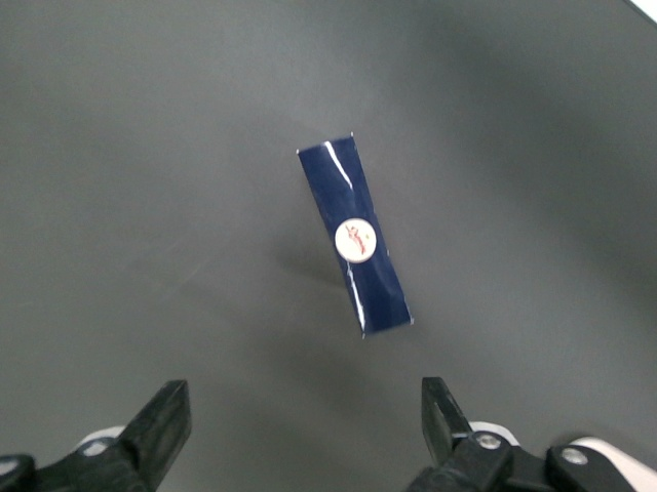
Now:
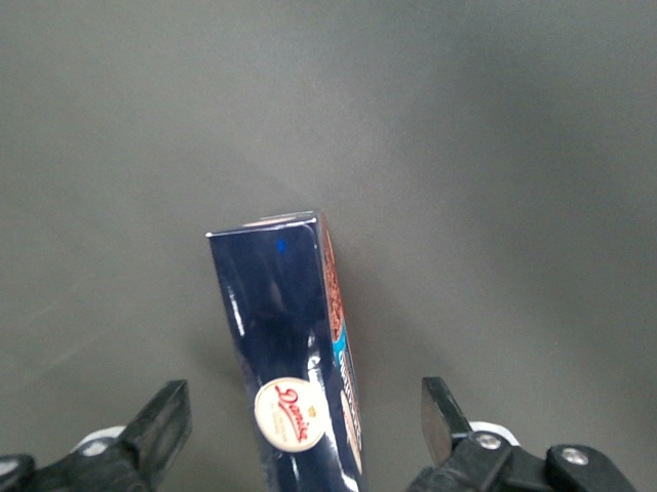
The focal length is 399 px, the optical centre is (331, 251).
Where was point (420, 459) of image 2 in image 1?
[439, 316]
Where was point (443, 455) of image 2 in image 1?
on the gripper
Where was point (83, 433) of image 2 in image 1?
[217, 324]
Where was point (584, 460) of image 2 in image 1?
on the gripper
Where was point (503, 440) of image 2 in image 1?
on the gripper
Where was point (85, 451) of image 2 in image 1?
on the gripper
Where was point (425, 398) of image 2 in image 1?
on the gripper
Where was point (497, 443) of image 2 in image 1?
on the gripper
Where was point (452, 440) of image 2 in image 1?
on the gripper
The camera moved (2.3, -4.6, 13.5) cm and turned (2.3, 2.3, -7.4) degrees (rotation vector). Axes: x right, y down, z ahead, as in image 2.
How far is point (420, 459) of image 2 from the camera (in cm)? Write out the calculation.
Match in image 1: (439, 316)
Lens distortion: small
Without the rotation = (439, 316) rotated by (-2.3, -2.3, 7.4) degrees = (413, 344)
Shift in y = 344 - 459 = -115 px
Pixels from centre = 344 - 251 = 93 px
Depth = (focal length * move down - pixels from centre * move ahead) / shift = (399 * (-4.6) - 93 * 13.5) / (-115) = (-1835.4 - 1255.5) / (-115) = -3090.9 / (-115) = 26.9 cm
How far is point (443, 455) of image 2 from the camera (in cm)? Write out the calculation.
Match in image 1: it moves with the camera, so can't triangulate
Estimated depth: about 11.6 cm
